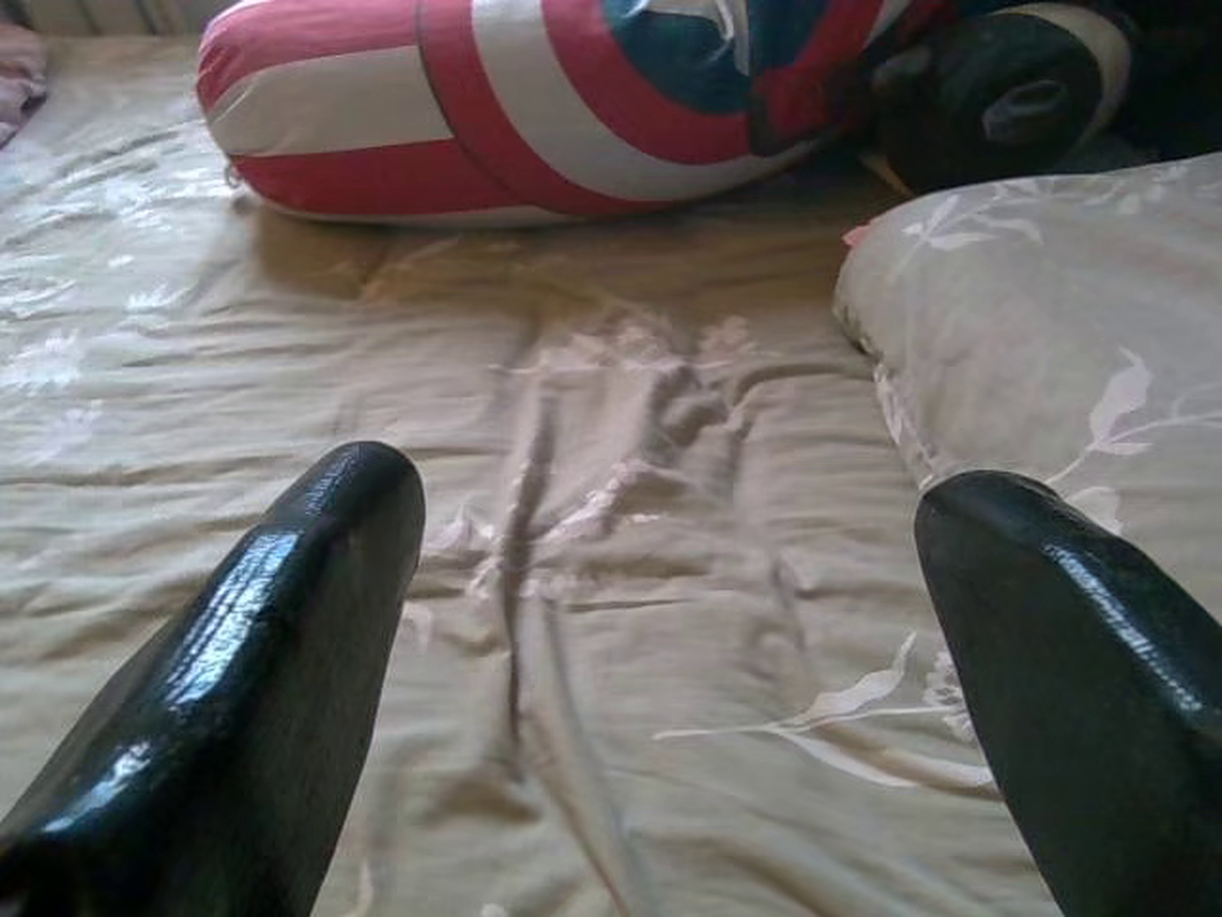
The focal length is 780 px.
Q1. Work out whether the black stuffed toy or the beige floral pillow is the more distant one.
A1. the black stuffed toy

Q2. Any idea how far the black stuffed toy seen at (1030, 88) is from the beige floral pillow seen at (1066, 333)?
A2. approx. 27.4 centimetres

